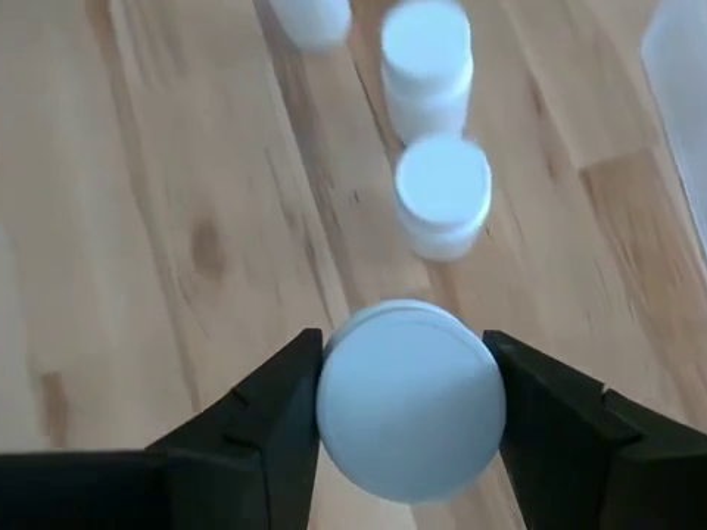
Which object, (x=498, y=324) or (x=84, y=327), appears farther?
(x=84, y=327)

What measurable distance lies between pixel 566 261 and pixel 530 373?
0.168 meters

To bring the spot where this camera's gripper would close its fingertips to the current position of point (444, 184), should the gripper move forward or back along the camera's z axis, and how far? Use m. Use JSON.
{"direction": "forward", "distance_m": 0.065}

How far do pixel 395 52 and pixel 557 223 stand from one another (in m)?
0.114

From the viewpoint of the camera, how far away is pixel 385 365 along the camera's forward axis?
0.080m

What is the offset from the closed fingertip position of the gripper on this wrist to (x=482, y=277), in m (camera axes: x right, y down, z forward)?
(0.050, -0.013, 0.126)

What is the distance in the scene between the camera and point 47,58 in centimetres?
30.5

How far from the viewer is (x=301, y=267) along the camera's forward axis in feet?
0.826

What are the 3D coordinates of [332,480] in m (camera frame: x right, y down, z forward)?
(-0.010, 0.104, 0.229)

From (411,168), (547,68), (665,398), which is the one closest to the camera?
(411,168)

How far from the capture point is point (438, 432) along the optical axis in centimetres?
7.8

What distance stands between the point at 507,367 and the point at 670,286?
179 mm

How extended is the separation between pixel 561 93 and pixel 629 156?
0.156ft

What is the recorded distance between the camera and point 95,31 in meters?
0.303

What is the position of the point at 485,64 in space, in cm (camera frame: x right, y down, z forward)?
(7.1, -10.9, 25.6)

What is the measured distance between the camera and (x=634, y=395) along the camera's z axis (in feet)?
0.700

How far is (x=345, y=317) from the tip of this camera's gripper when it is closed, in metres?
0.135

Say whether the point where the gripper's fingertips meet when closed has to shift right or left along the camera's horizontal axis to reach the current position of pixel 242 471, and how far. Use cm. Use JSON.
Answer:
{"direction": "left", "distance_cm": 2.6}

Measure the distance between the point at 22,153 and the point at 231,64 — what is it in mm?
140

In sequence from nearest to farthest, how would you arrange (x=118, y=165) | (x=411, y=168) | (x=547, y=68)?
1. (x=411, y=168)
2. (x=547, y=68)
3. (x=118, y=165)

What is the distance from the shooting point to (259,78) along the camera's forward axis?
0.277 meters

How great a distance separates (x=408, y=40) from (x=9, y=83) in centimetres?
26.8

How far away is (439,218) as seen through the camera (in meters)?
0.173

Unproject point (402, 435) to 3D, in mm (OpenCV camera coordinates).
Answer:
(8, 28, 78)

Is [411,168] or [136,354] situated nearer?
[411,168]

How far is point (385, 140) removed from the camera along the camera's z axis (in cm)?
25.8

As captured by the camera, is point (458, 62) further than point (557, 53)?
No
